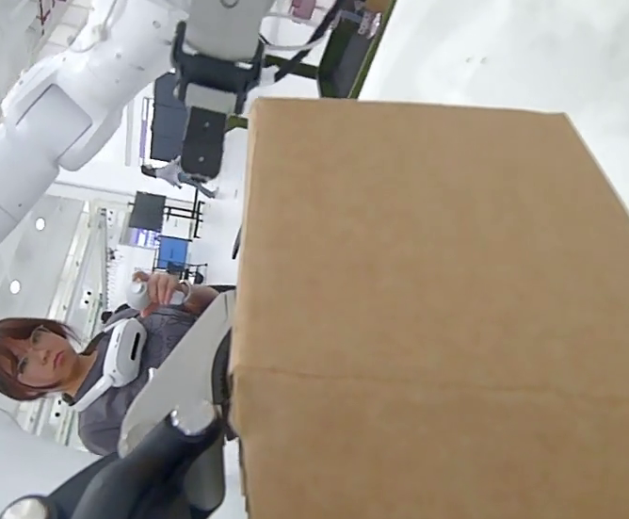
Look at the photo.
The distance between the lens and the point at 51,353 is 898 millimeters.
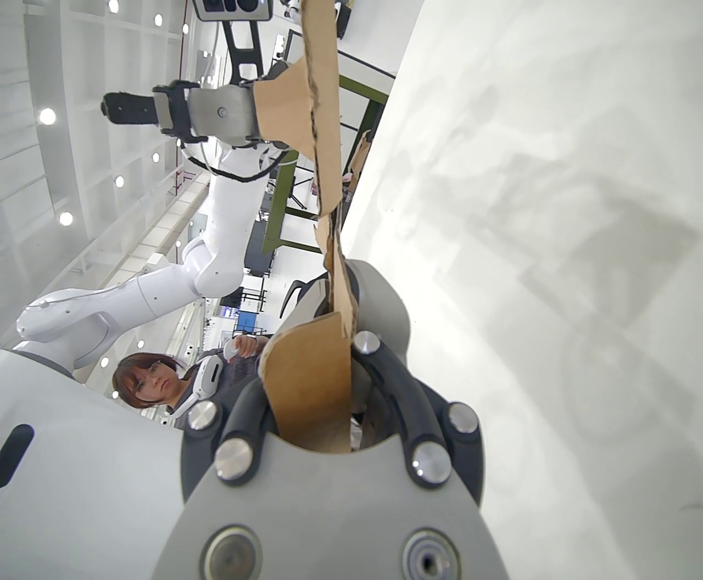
The distance between the lens and the point at 167,115 is 202 millimeters.
